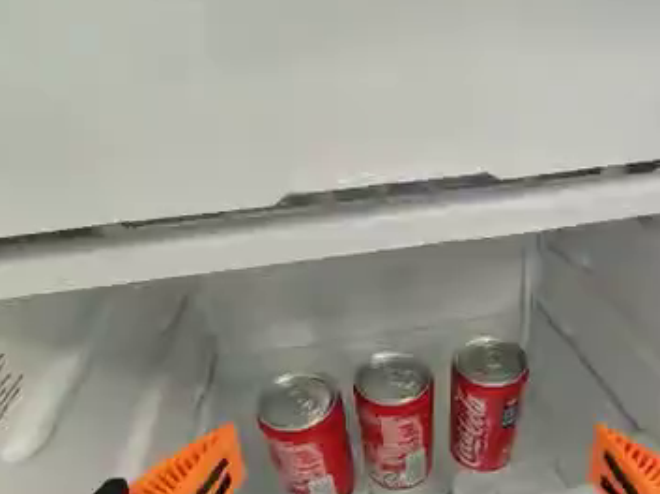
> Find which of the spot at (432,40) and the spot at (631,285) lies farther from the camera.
The spot at (631,285)
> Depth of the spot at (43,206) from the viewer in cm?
17.0 centimeters
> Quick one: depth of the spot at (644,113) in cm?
16.8 centimeters
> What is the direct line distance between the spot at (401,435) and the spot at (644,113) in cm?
23.5 centimeters
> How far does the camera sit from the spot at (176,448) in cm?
36.2 centimeters
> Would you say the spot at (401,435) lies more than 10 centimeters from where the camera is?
Yes
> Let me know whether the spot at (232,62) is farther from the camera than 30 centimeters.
No
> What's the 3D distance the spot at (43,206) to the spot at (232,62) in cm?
7.8 centimeters
